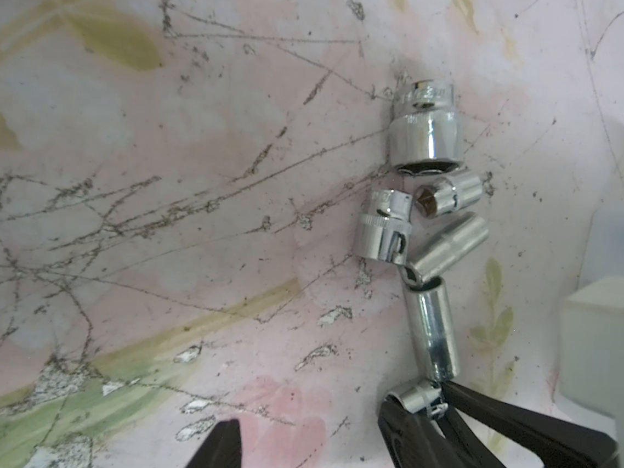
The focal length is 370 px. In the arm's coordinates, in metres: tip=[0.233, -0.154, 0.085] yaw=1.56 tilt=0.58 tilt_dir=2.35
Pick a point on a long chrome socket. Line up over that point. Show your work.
Long chrome socket: at (425, 298)
Spot straight below the gripper: (253, 347)
Gap right in the image: about 0.078 m
Gap up in the image: about 0.016 m
Image right, in the arm's axes = (cos(yaw), sin(yaw)) = (cos(1.56), sin(1.56)) = (0.011, 1.000)
Image up, in the arm's axes = (-sin(yaw), cos(yaw)) = (-1.000, 0.011)
Move = gap right * image right + gap up * image up = 0.078 * (0.011, 1.000) + 0.016 * (-1.000, 0.011) = (-0.015, 0.078) m
Target = tip + move = (0.233, -0.154) + (-0.015, 0.078) = (0.218, -0.076) m
Length of the move = sqrt((-0.015)^2 + 0.078^2) = 0.079 m
Lined up already (within 0.02 m)? 0.079 >= 0.02, so no
